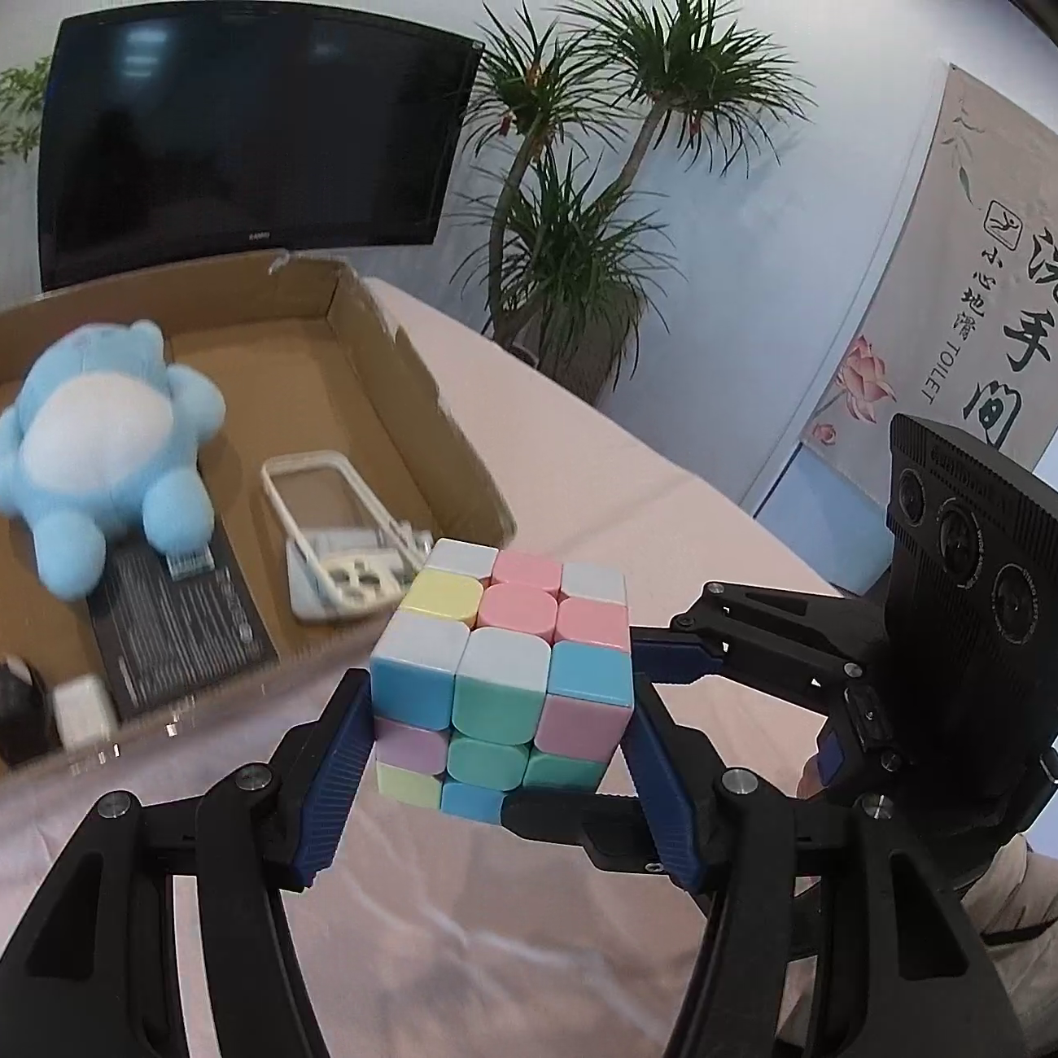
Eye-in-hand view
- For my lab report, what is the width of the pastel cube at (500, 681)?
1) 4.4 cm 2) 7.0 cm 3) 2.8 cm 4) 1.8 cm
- 4)
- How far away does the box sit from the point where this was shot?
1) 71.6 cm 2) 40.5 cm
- 2)
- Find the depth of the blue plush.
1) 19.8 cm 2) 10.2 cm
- 1)
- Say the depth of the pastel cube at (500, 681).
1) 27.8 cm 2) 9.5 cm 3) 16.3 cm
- 2)
